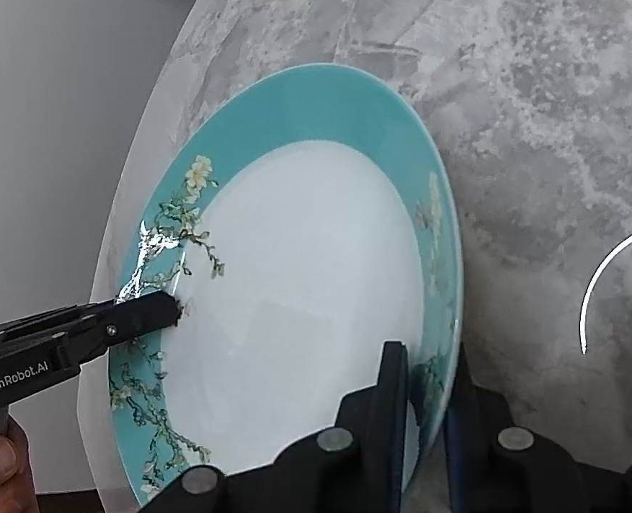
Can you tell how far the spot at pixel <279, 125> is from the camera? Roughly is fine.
19 cm.
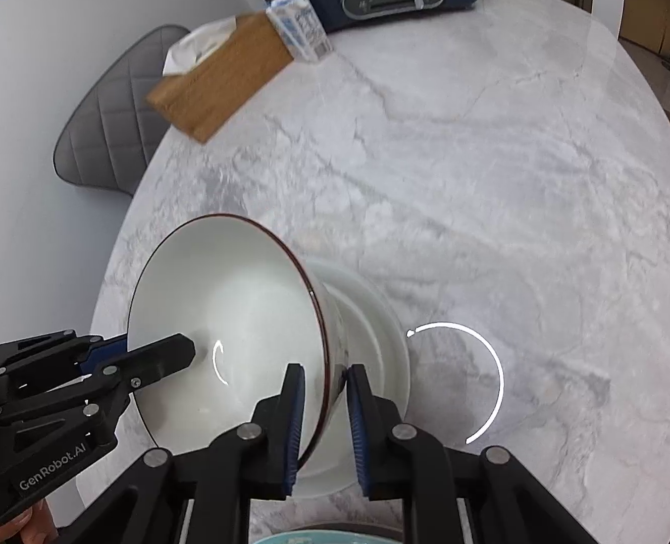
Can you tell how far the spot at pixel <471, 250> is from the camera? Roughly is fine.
22 cm.
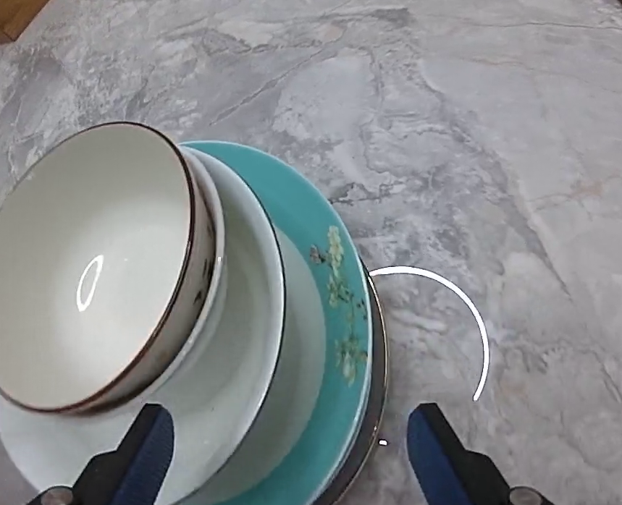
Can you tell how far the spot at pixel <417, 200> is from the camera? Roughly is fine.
22 cm.
